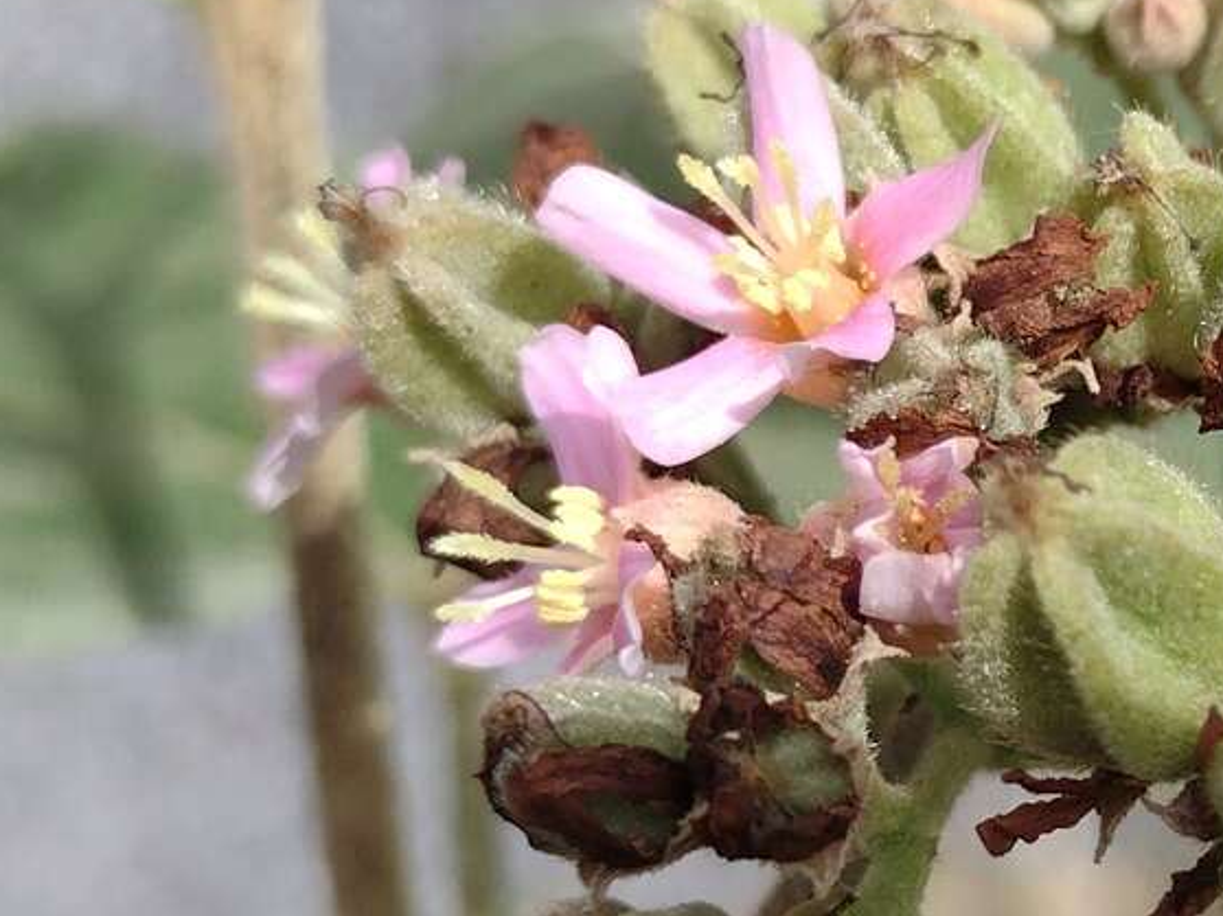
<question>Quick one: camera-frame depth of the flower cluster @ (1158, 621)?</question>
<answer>Roughly 16.2 centimetres from the viewpoint.</answer>
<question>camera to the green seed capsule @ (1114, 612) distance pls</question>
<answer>Depth: 16.2 centimetres.</answer>
